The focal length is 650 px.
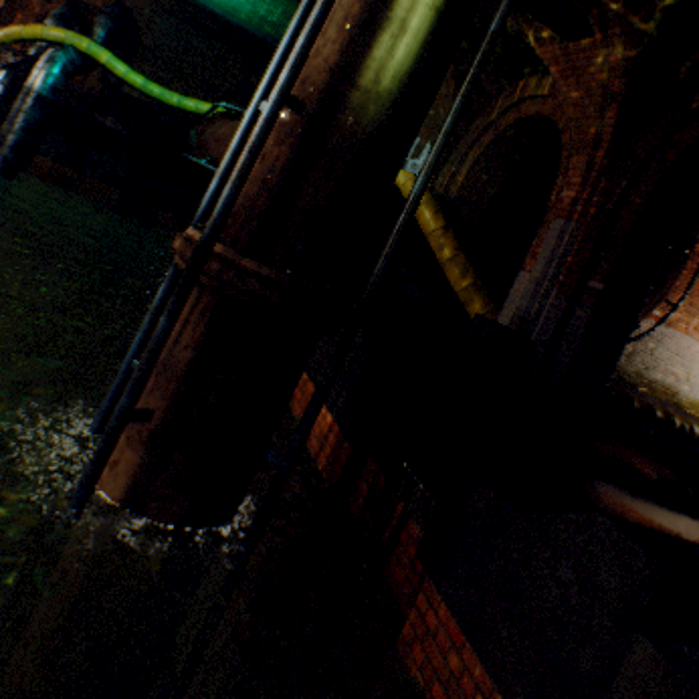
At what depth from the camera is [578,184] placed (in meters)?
7.58

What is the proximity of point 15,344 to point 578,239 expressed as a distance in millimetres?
14412

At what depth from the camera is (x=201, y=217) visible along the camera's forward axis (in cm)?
493

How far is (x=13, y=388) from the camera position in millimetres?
15555

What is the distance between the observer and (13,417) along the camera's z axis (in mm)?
14217

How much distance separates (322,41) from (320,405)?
239cm

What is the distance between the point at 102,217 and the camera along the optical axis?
1797 centimetres

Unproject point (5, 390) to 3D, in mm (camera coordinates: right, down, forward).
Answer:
(-7212, 678, 15370)

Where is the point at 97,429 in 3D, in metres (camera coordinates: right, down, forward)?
(-1.79, 0.52, 5.22)

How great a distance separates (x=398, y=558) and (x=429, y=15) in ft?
12.7

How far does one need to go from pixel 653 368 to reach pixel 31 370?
1455 centimetres

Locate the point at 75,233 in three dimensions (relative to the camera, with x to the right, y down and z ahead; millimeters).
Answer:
(-7094, -3233, 17943)

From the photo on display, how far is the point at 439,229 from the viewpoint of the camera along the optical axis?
9.79 meters

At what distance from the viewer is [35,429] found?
1389cm

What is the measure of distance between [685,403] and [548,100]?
9405 mm

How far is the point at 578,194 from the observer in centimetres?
753

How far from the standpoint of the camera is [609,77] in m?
6.89
